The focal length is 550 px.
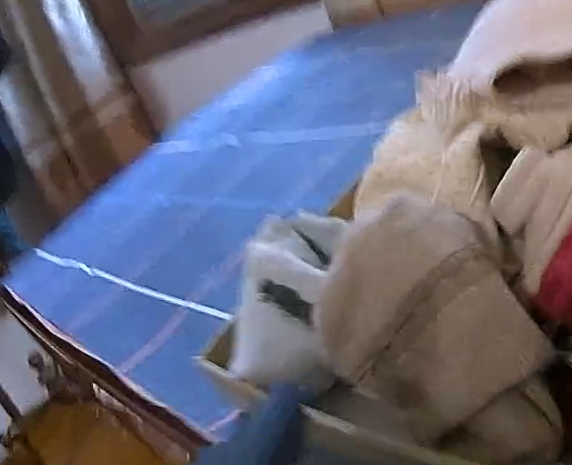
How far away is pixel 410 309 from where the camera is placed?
0.458 ft

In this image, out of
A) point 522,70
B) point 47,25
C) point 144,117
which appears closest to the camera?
point 522,70

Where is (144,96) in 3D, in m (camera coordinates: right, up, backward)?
(-0.392, 0.355, -1.402)

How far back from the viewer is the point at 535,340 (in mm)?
126

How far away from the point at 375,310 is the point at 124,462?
4.683ft

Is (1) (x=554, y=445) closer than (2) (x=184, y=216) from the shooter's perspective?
Yes

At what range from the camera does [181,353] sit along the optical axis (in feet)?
0.878

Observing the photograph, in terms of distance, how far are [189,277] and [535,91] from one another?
0.229 meters

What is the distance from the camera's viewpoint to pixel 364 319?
0.479 feet

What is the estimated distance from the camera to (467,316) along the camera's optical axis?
13.3 centimetres

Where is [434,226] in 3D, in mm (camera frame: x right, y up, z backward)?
(40, 2, -143)

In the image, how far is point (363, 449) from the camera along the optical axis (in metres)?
0.145

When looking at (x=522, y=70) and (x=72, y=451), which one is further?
(x=72, y=451)

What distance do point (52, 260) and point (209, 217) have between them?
0.209 meters

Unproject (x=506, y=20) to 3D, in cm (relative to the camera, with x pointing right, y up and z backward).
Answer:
(8.6, 8.9, -20.0)

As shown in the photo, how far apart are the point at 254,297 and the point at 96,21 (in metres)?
1.349

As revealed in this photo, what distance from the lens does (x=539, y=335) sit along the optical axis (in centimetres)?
12.7

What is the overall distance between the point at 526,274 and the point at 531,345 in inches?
0.93

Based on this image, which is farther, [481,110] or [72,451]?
[72,451]

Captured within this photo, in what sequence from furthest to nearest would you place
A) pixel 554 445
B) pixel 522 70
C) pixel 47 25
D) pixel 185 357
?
1. pixel 47 25
2. pixel 185 357
3. pixel 522 70
4. pixel 554 445

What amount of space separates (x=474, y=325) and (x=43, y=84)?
1439mm

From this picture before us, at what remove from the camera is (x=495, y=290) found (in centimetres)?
13.3

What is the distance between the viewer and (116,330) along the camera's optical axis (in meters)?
0.319
